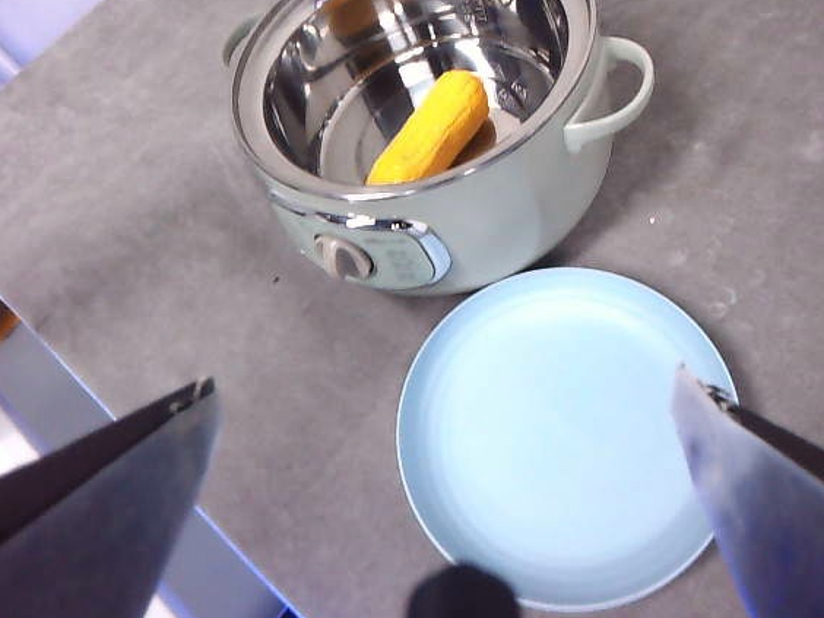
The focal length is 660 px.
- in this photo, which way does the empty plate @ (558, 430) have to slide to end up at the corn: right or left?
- Left.
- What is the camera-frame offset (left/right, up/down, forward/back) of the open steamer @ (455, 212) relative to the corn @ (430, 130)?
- 1.6 cm right, 6.1 cm down, 7.0 cm back.
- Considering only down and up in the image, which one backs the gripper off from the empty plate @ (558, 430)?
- Up.
